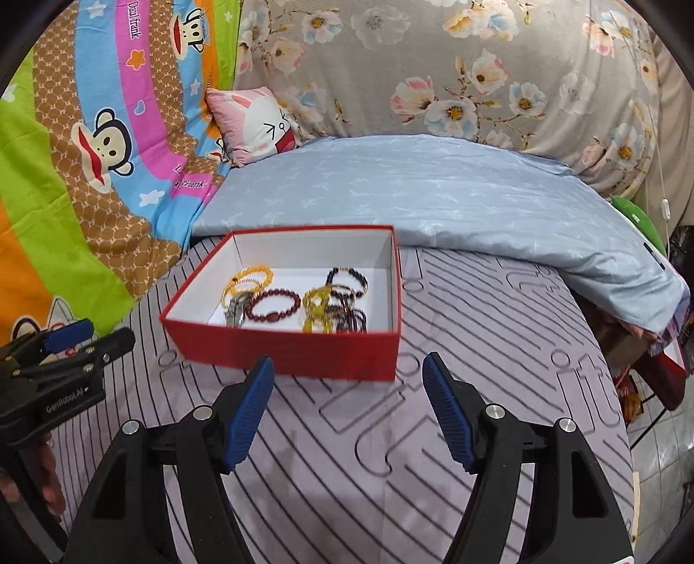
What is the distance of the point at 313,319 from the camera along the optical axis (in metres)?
0.30

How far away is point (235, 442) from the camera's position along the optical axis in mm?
68

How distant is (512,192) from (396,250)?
0.49 meters

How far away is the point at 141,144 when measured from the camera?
1.436ft

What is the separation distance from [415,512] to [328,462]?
0.255 ft

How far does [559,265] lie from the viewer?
0.35 meters

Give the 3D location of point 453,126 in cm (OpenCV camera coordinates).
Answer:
(43.5, -68.3, 89.6)

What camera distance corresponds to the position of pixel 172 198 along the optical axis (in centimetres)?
50.8

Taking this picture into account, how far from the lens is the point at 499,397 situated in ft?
0.67

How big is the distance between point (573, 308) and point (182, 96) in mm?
1054

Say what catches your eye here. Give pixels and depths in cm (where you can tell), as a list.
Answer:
- pale blue quilt (433, 195): 50.1 cm
- striped purple mat (476, 346): 25.3 cm
- floral cover (433, 65)

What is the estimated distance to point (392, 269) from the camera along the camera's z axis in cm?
30.7

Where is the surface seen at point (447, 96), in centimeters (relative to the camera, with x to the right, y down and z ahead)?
(39.0, -77.0, 80.1)

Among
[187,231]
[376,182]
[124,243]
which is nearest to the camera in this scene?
[124,243]

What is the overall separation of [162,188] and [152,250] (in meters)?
0.16

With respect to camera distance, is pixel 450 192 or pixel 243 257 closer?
pixel 243 257

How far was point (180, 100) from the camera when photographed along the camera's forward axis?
20.99 inches

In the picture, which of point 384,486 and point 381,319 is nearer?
point 384,486
